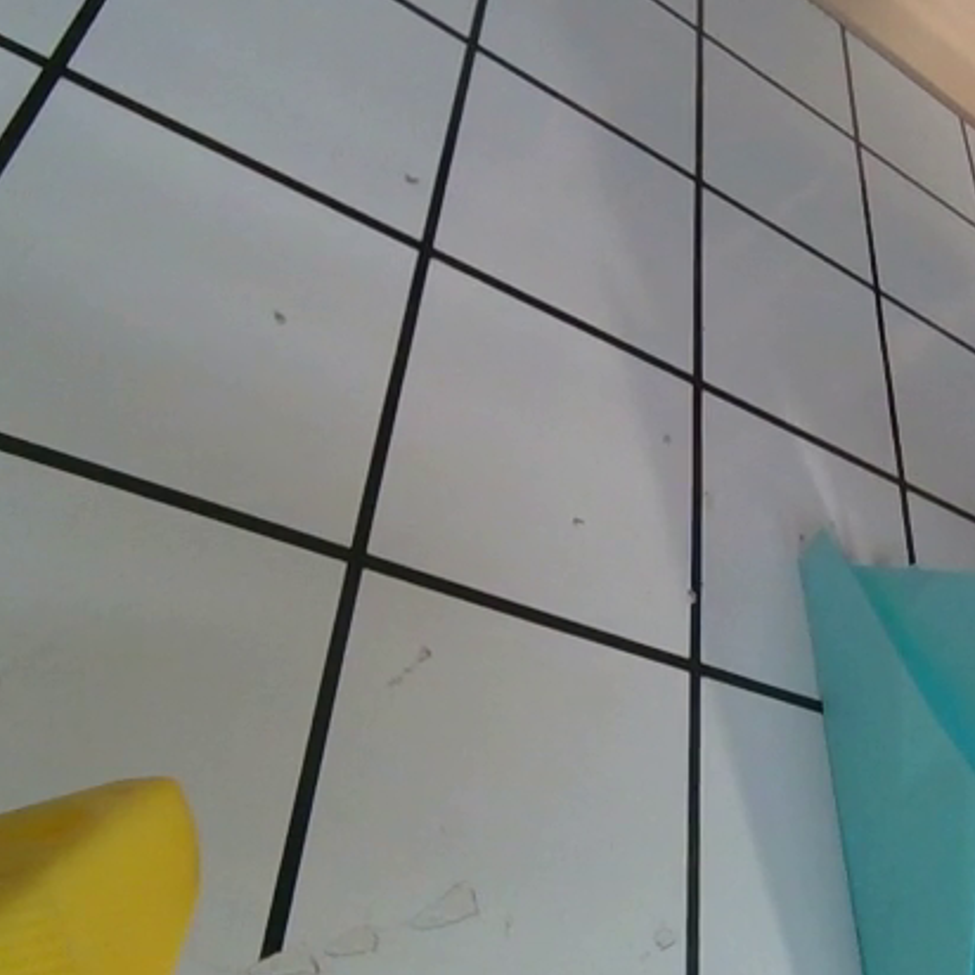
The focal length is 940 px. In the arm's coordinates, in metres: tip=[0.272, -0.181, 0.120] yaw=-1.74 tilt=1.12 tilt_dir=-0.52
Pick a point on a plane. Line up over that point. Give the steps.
Plane: pixel (935, 767)
Spot straight below the gripper: (252, 926)
Offset right in the image ~ 0.162 m
Offset up in the image ~ 0.045 m
Image right, in the arm's axes = (cos(yaw), sin(yaw)) = (cos(-1.74), sin(-1.74)) = (-0.168, -0.986)
Image up, in the arm's axes = (-sin(yaw), cos(yaw)) = (0.986, -0.168)
Move = offset right * image right + offset up * image up = 0.162 * (-0.168, -0.986) + 0.045 * (0.986, -0.168) = (0.017, -0.167) m
Goal = tip + move = (0.272, -0.181) + (0.017, -0.167) = (0.289, -0.348) m
Length of the move = sqrt(0.017**2 + (-0.167)**2) = 0.168 m
Lined up to begin with (within 0.02 m)? 0.168 >= 0.02, so no
